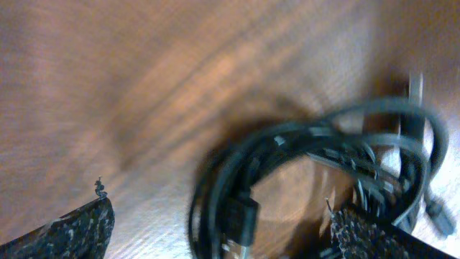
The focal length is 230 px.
1. sideways move needed to align with the coil at (302, 147)?
Right 32 millimeters
2. Estimate depth: the coil at (302, 147).
102 millimeters
3. What is the vertical displacement of the coil at (302, 147) from the gripper axis in the tool frame?
Up 20 millimeters
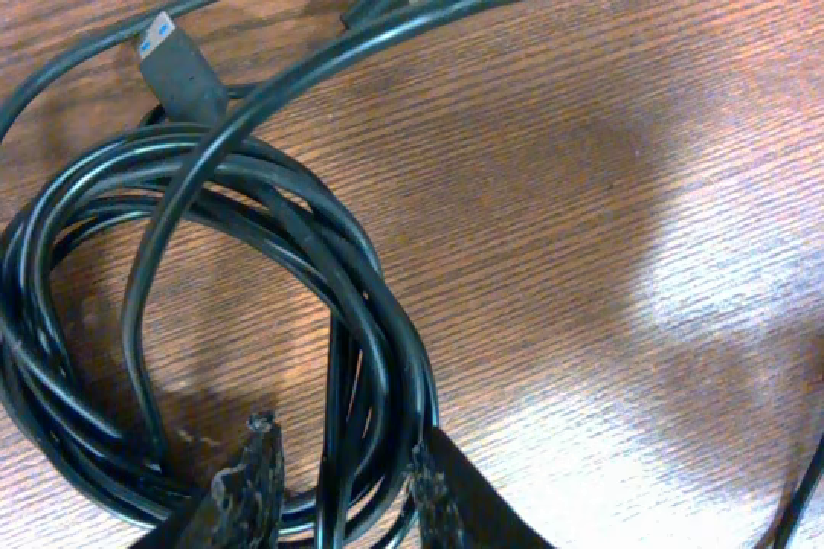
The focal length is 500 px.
4. sideways move needed to align with the USB plug at (177, 69)?
Left 42 millimeters
5. Estimate depth: the USB plug at (177, 69).
116 millimeters
6. What is the vertical displacement of the USB plug at (177, 69) from the gripper axis in the tool frame?
Up 65 millimeters
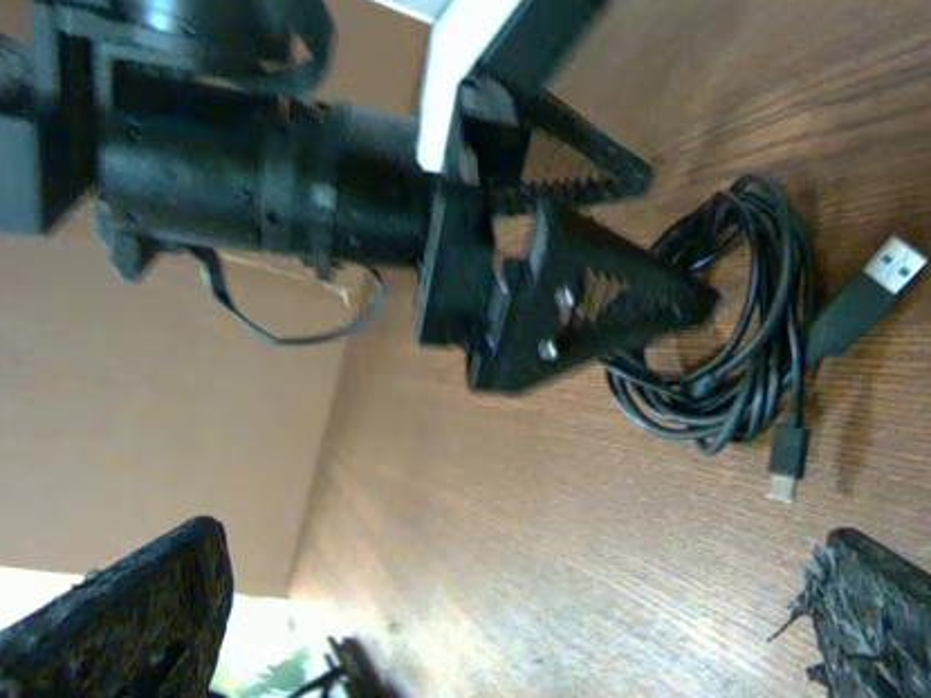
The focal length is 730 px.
7. sideways move needed to align with the coil at (750, 315)?
Right 77 millimeters
8. Estimate depth: the USB plug at (896, 261).
217 millimeters
